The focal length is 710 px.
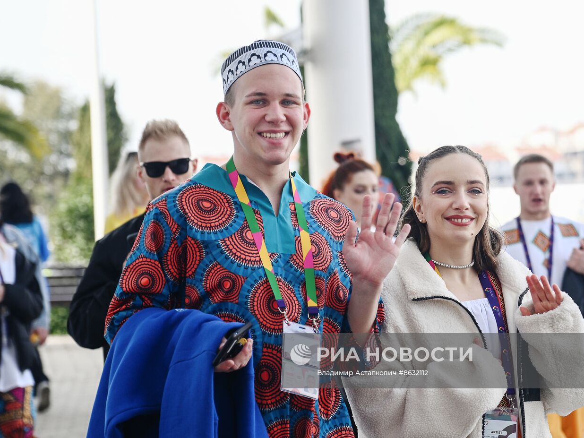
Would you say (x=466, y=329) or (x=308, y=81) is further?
(x=308, y=81)

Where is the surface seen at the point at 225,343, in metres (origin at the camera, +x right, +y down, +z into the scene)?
(-0.19, 0.36, 2.05)

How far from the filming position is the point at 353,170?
5179 millimetres

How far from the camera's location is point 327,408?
244 centimetres

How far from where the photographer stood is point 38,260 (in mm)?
6004

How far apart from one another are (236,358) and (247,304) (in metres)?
0.22

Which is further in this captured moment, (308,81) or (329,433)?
(308,81)

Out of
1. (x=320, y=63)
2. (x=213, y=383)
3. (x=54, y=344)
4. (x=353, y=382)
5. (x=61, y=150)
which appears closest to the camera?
(x=213, y=383)

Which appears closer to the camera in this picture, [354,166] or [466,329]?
[466,329]

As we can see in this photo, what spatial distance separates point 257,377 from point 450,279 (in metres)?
1.02

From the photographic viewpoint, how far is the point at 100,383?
7.25 feet

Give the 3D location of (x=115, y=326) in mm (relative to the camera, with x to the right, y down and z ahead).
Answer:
(-568, 346, 2275)

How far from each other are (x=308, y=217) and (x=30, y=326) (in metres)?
3.96

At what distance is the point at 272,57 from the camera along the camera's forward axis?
2.45m

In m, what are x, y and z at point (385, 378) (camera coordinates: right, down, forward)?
(0.34, 0.58, 2.60)

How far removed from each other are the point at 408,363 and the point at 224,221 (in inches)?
34.8

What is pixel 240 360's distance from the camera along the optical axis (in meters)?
2.10

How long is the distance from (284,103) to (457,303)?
1011mm

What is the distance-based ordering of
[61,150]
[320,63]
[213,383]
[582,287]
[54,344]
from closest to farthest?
[213,383] → [582,287] → [320,63] → [54,344] → [61,150]

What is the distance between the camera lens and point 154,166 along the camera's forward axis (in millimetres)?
3679

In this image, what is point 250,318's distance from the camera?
2266mm

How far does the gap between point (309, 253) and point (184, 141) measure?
63.3 inches

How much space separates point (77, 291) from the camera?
3.43 metres
